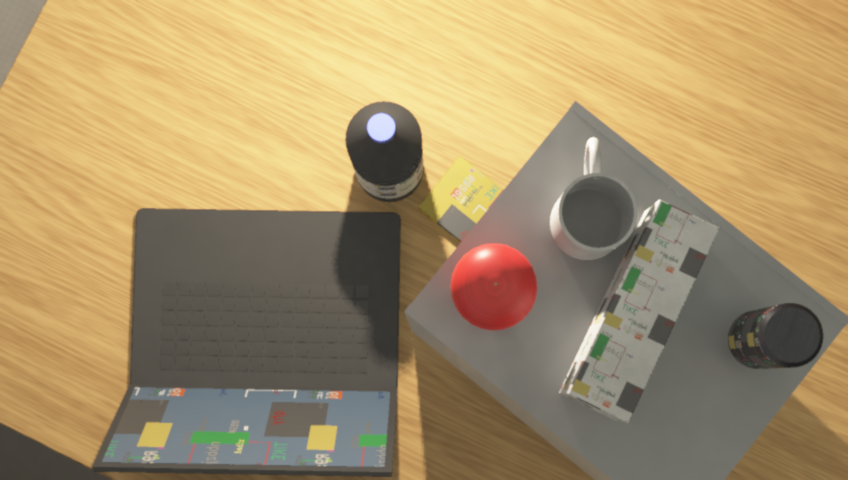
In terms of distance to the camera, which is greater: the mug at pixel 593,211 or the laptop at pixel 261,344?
the laptop
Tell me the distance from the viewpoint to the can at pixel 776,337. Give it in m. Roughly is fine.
1.2 m
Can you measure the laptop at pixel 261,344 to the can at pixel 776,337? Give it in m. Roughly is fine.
0.8 m
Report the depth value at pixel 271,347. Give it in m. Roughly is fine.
1.9 m
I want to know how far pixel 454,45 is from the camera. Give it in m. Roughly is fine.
1.9 m
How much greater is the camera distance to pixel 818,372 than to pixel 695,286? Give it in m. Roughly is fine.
0.5 m
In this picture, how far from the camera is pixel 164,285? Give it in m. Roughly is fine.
1.9 m
